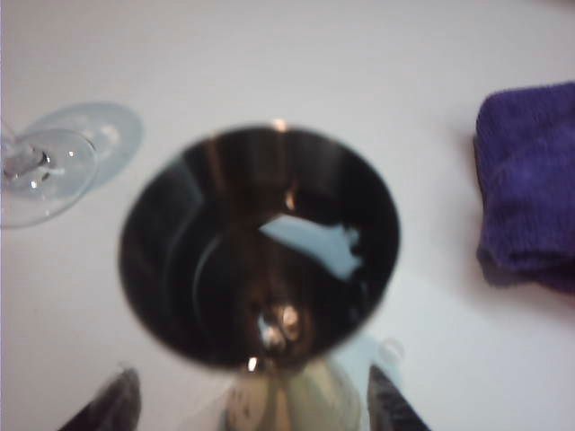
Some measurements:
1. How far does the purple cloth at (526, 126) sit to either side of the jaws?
12.9 centimeters to the right
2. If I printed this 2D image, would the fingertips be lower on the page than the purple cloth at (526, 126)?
yes
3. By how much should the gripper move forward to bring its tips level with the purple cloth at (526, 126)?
about 14.9 centimeters
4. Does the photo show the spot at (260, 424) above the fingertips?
no
